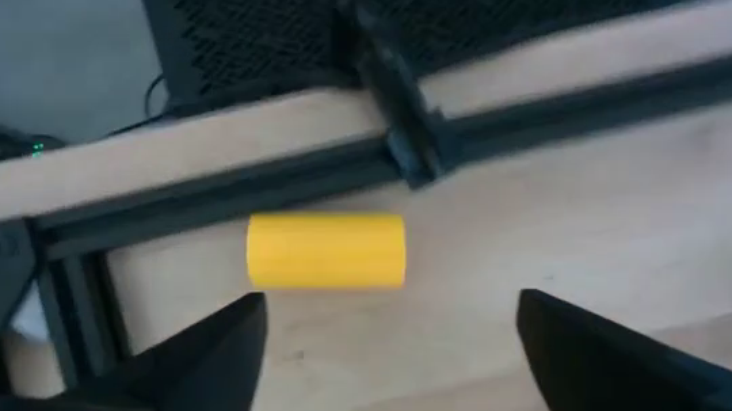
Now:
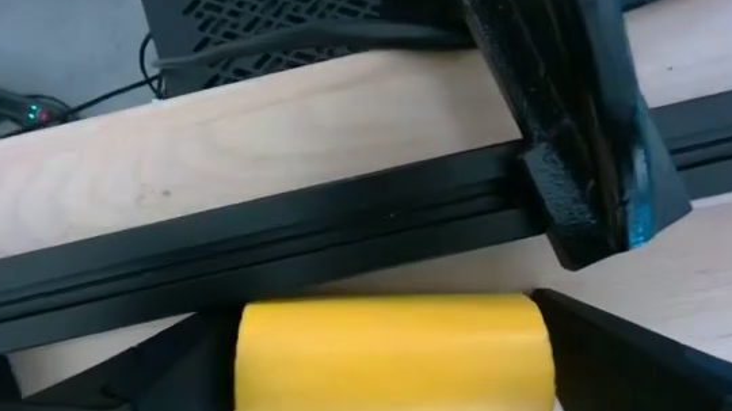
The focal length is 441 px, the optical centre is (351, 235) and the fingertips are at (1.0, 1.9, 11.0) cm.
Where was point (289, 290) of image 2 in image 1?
[271, 208]
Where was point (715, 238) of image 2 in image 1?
[498, 184]
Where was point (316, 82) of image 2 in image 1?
[285, 107]
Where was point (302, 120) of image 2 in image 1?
[278, 126]
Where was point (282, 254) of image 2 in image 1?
[268, 190]
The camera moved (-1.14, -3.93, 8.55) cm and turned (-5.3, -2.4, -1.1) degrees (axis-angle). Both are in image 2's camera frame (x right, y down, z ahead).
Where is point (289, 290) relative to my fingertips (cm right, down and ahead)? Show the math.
Match in image 1: (271, 208)
Lens distortion: small
Without the rotation = (271, 208) rotated by (5.3, 2.4, 1.1) degrees = (290, 166)
Shift in y = 166 - 290 = -124 px
Pixels from centre = 166 - 235 = -69 px
Depth = (focal length · move down - pixels from centre · move ahead) / shift = (441 · (-3.93) - (-69) · 8.55) / (-124) = (-1733.13 - (-589.95)) / (-124) = -1143.18 / (-124) = 9.2 cm
Right of the camera = (x - centre x) · depth / focal length = (289 - 351) · 9.2 / 441 = -1.3 cm
Down from the camera = (y - centre y) · depth / focal length = (290 - 235) · 9.2 / 441 = 1.1 cm
Offset = (right, down, depth) - fingertips = (-1.3, 1.1, 9.2) - (1.0, 1.9, 11.0) = (-2.3, -0.8, -1.8) cm
Would the fingertips close on that exact spot? maybe
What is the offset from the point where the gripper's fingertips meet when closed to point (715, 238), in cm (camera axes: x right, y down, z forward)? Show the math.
Match in image 1: (498, 184)
Lens distortion: small
Without the rotation = (498, 184) rotated by (5.3, 2.4, 1.1) degrees = (523, 144)
Shift in x = 523 - 715 = -192 px
Pixels from centre = 523 - 351 = 172 px
Depth = (focal length · move right - pixels from centre · move ahead) / shift = (441 · (-1.14) - 172 · 8.55) / (-192) = (-502.74 - 1470.6) / (-192) = -1973.34 / (-192) = 10.3 cm
Right of the camera = (x - centre x) · depth / focal length = (715 - 351) · 10.3 / 441 = 8.5 cm
Down from the camera = (y - centre y) · depth / focal length = (238 - 235) · 10.3 / 441 = 0.1 cm
Offset = (right, down, depth) - fingertips = (8.5, 0.1, 10.3) - (1.0, 1.9, 11.0) = (7.5, -1.8, -0.7) cm
Would the fingertips close on that exact spot? no
